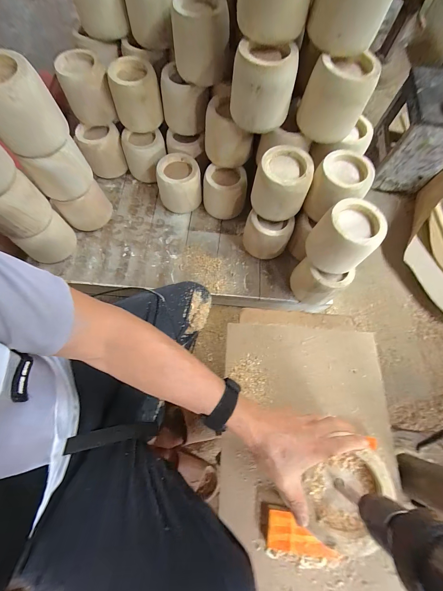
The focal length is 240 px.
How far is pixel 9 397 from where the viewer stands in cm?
19.7

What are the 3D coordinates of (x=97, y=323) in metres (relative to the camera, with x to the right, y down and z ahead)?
(-0.128, 0.029, 0.245)

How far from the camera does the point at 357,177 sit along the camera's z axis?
1.835 ft

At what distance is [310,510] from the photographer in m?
0.29

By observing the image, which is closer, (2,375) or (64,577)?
(2,375)

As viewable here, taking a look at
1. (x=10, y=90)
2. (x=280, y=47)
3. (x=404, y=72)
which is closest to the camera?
(x=10, y=90)

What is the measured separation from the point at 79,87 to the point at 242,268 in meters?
0.74

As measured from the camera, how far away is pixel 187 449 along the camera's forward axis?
2.153 ft

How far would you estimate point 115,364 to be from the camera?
26.3 centimetres

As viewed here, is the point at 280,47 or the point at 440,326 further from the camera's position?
the point at 440,326

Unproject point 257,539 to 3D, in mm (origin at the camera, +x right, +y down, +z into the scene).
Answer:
(57, 387, 378)

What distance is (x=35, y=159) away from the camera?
551 mm

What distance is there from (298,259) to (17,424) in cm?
70.9

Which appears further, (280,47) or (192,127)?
(192,127)

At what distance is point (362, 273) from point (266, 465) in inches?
31.36

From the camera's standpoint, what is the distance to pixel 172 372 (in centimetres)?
26.8

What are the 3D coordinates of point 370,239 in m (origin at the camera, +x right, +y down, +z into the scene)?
(0.311, -0.116, 0.495)

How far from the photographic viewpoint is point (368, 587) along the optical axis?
1.198 ft

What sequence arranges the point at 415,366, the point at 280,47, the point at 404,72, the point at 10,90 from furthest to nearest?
the point at 404,72 → the point at 415,366 → the point at 280,47 → the point at 10,90

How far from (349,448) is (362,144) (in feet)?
2.23

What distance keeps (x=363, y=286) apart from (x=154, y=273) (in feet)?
2.41

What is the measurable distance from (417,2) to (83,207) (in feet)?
5.11

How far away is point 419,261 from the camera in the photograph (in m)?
0.83
